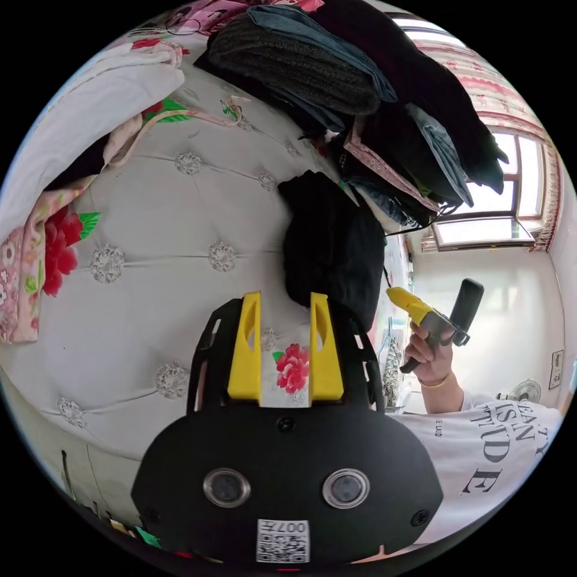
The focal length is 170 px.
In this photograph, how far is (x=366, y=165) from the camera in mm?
333

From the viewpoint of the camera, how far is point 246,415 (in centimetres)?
4.8

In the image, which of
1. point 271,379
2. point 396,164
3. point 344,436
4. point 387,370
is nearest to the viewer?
point 344,436

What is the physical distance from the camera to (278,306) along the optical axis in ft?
0.76

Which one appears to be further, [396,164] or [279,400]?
[396,164]

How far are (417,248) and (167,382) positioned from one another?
271.7cm

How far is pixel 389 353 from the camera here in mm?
759

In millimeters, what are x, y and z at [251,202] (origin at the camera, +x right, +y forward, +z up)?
(-52, 204, 122)

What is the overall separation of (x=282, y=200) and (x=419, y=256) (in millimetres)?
2619

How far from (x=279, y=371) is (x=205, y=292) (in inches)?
5.82

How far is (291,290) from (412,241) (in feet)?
7.99

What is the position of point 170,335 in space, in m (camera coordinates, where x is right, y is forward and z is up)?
(-0.109, 0.128, -0.038)

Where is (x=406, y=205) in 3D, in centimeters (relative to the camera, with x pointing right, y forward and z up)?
(36.1, 41.1, 27.2)

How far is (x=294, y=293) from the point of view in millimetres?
234

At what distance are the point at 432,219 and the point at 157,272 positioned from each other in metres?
0.72

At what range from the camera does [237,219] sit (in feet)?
0.62

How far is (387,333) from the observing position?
0.73 metres

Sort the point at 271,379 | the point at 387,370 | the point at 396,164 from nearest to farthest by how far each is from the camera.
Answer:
1. the point at 271,379
2. the point at 396,164
3. the point at 387,370

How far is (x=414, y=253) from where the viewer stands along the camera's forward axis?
2019 millimetres

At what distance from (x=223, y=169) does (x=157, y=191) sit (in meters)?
0.09

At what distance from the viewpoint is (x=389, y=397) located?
0.69 m

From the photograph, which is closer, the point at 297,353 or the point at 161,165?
the point at 161,165

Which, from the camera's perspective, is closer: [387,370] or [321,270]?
[321,270]
